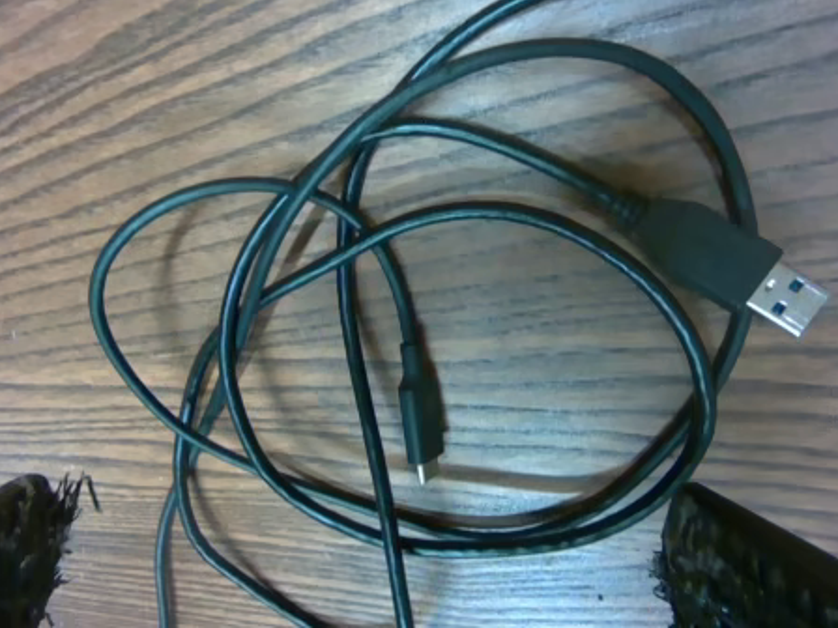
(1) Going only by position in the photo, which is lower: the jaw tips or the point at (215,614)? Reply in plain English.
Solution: The point at (215,614) is lower in the photo.
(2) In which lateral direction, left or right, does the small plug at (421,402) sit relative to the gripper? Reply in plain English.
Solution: Relative to the end effector, the small plug at (421,402) falls on the right.
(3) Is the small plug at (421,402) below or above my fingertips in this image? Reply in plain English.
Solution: In the image, the small plug at (421,402) is above the fingertips.
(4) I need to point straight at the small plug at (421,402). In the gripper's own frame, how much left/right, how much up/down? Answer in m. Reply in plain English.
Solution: The in-plane displacement from the gripper axis to the small plug at (421,402) amounts to 0.014 meters right and 0.031 meters down.
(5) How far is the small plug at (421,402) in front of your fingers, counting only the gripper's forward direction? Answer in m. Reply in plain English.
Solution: Along the gripper's pointing direction, the small plug at (421,402) lies ahead of the fingertips by 0.073 meters.
